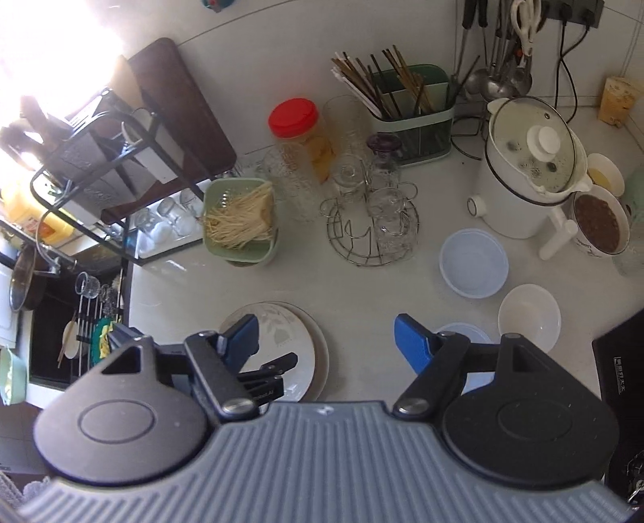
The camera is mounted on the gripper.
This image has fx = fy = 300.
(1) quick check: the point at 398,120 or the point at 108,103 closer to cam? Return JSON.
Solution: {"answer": "point at 108,103"}
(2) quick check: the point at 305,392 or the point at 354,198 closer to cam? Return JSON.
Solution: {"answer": "point at 305,392"}
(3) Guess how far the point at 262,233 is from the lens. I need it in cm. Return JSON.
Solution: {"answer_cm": 44.4}
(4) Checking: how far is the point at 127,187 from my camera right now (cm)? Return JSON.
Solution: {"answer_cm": 44.1}
